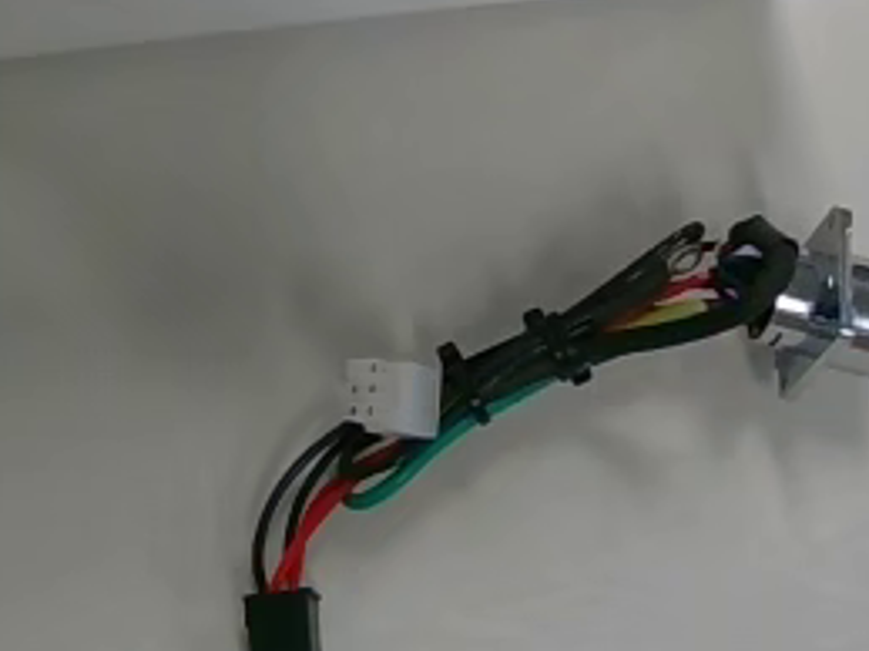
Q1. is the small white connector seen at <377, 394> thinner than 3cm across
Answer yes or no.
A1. yes

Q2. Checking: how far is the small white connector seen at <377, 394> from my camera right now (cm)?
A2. 26.4

